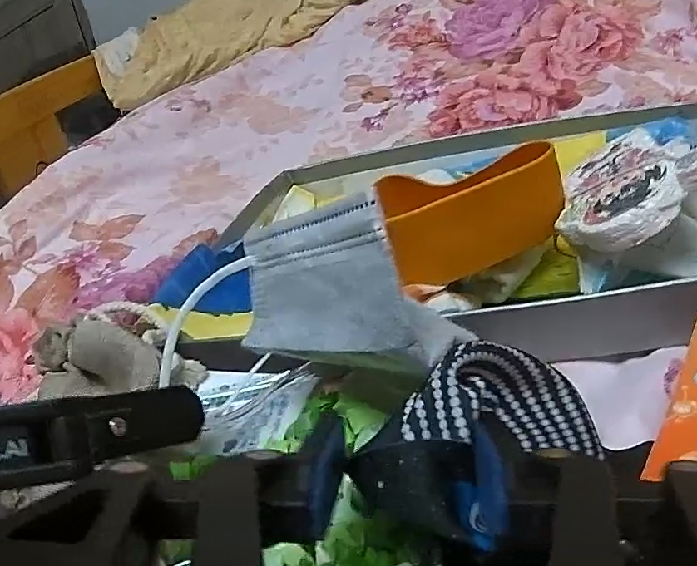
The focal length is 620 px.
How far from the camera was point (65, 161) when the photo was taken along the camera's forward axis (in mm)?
522

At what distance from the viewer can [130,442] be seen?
14.9 centimetres

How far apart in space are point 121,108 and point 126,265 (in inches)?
17.81

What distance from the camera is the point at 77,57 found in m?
1.63

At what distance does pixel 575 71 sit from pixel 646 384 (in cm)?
40.7

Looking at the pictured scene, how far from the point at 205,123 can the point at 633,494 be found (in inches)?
24.87

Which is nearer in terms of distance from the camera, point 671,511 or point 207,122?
point 671,511

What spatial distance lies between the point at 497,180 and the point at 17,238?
14.90 inches

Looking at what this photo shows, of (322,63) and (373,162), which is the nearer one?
(373,162)

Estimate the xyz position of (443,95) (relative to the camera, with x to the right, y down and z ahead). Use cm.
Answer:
(9.4, -18.9, 59.9)

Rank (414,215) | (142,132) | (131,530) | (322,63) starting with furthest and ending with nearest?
(322,63) → (142,132) → (414,215) → (131,530)

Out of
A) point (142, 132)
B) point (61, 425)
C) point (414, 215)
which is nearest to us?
point (61, 425)

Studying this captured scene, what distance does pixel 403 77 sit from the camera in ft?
2.11

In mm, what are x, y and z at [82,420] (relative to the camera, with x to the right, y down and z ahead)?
(-63, 32, 133)

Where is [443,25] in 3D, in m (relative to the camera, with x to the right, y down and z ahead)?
(0.107, -0.302, 0.672)

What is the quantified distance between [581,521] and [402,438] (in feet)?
0.25

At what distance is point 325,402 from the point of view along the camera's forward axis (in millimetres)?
229

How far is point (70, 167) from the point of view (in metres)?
0.52

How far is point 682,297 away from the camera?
22.0 cm

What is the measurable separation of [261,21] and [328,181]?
471 millimetres

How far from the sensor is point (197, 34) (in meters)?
0.92

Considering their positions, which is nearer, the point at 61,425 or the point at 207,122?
the point at 61,425

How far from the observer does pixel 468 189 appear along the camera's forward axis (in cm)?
28.0
